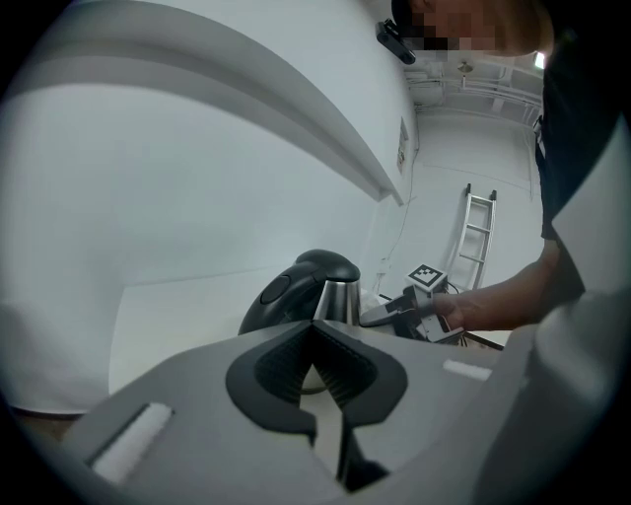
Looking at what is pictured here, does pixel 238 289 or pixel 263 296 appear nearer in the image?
pixel 263 296

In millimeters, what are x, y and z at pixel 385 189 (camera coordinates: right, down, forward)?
(681, -598, 1325)

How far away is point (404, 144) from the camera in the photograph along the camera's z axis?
1282 millimetres

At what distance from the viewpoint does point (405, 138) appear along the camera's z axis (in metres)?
1.280

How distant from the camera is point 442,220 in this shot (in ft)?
4.800

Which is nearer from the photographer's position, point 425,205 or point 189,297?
point 189,297

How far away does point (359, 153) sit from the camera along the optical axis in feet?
2.482

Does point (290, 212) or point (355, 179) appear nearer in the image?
point (290, 212)

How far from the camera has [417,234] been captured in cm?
163.9

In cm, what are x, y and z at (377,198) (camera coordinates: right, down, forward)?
(58.3, -49.3, 131.1)

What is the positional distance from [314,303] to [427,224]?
2014mm

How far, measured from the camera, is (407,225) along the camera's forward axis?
1.704 metres

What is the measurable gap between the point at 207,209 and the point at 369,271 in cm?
158.5

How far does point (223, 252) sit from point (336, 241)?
0.694m

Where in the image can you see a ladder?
(476, 232)

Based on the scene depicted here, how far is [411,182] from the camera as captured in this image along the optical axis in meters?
1.642

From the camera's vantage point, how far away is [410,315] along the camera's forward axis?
226 mm

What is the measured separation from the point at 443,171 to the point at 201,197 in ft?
7.767

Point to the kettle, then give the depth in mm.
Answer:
[314,295], 148 mm
